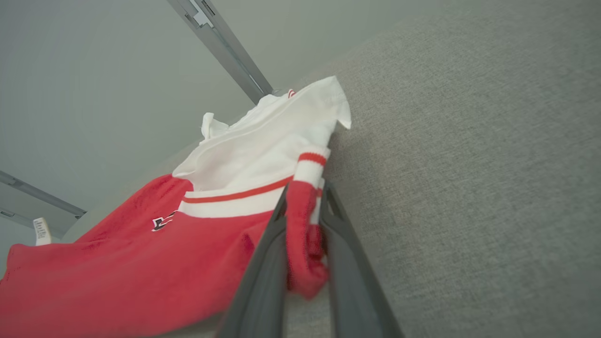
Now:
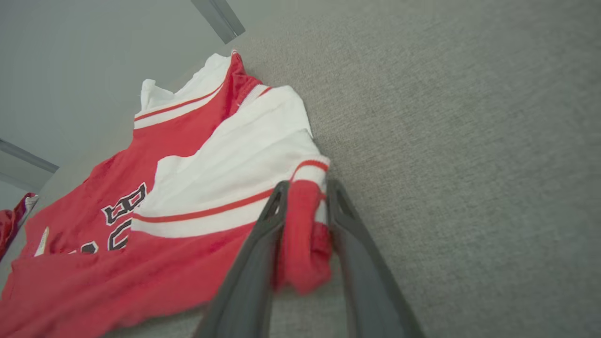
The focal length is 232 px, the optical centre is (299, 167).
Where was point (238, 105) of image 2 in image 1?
hidden
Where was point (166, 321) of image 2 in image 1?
out of view
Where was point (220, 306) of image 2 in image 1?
on the gripper
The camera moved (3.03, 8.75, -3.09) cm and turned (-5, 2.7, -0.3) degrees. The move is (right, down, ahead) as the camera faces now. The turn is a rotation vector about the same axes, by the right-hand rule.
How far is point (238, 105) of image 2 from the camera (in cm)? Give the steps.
Same point in image 1: hidden, so can't triangulate
Depth: about 19.3 cm
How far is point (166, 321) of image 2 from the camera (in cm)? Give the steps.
Same point in image 1: out of view, so can't triangulate
Depth: about 13.5 cm
